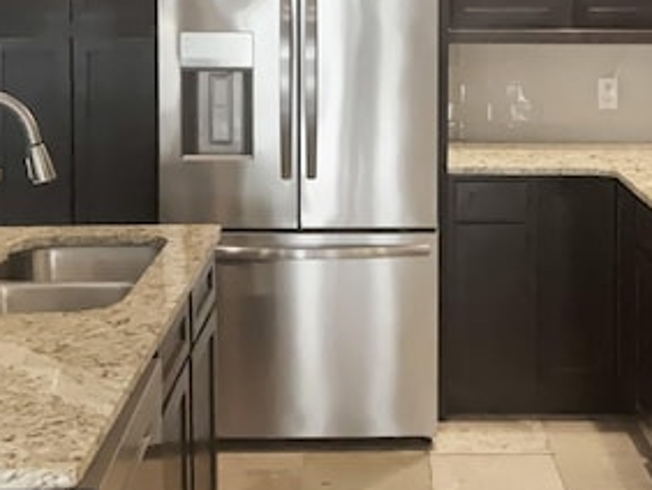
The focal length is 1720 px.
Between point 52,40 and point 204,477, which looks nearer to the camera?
point 204,477

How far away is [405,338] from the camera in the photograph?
560cm

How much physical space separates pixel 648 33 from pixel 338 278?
4.78ft

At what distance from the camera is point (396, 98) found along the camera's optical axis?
18.0 feet

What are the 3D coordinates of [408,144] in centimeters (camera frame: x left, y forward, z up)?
(-26, 552, 32)

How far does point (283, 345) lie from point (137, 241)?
1.37m

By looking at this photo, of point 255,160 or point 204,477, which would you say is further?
point 255,160

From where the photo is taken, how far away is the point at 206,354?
4.30m

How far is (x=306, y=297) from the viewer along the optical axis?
220 inches

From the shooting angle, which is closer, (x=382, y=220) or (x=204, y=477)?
(x=204, y=477)

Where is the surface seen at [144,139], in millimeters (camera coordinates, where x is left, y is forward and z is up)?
(587, 5694, 342)

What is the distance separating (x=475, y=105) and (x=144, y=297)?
120 inches

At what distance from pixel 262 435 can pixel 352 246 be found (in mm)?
684

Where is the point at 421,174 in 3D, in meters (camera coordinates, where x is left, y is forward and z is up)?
(-0.31, 5.52, 0.23)

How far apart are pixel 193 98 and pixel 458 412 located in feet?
4.63

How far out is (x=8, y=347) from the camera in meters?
3.05

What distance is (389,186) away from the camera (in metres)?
5.54

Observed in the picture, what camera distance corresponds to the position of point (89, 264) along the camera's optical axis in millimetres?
4248

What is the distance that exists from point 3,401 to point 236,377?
2.96 meters

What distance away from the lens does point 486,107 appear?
21.0ft

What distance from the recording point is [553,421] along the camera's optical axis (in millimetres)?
5895
